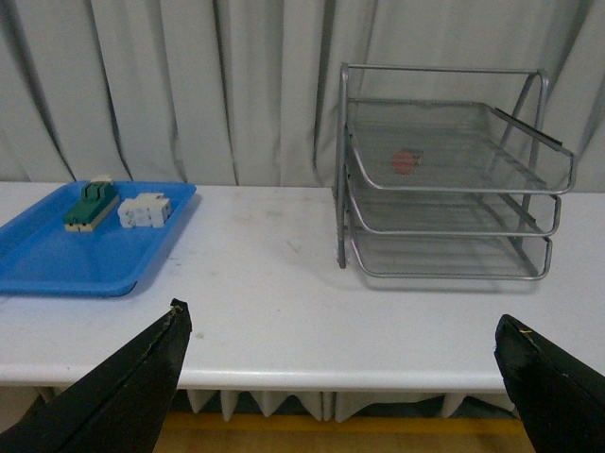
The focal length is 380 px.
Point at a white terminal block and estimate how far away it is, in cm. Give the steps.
Pixel: (143, 209)
Opposite edges: (118, 210), (171, 210)
Span in pixels = 171 − 118 = 53 px
Real span ≈ 8.4 cm
Distance from the camera = focal length × real span / span in pixels = 380 × 8.4 / 53 = 60.2 cm
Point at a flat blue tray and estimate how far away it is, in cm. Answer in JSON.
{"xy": [58, 260], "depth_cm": 56.0}
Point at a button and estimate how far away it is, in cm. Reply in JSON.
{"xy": [404, 162], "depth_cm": 66.7}
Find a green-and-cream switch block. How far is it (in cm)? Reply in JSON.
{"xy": [90, 204], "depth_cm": 64.0}
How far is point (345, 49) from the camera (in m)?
0.62
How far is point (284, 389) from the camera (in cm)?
38.8
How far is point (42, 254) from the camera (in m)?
0.57
